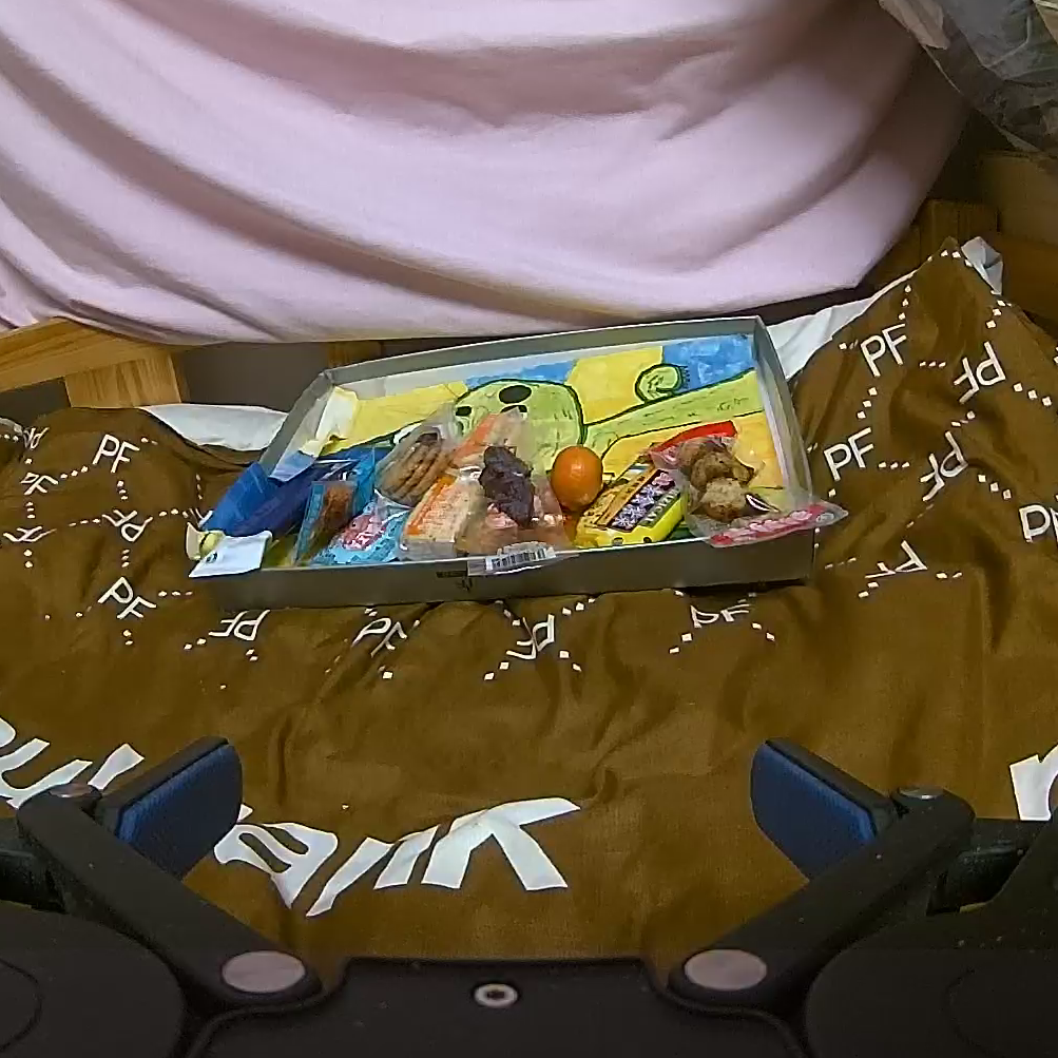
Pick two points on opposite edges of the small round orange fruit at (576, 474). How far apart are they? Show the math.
Physical span ≈ 3.7 cm
Edges: (576, 446), (576, 512)
Span in pixels = 512 - 446 = 66 px
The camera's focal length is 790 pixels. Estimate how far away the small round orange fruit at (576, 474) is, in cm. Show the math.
Depth = focal length * physical span / span in pixels = 790 * 3.7 / 66 = 44.3 cm
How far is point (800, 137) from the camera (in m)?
0.545
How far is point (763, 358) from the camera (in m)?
0.535
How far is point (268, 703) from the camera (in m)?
0.395
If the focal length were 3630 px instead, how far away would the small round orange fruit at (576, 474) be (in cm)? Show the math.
Depth = focal length * physical span / span in pixels = 3630 * 3.7 / 66 = 203.5 cm
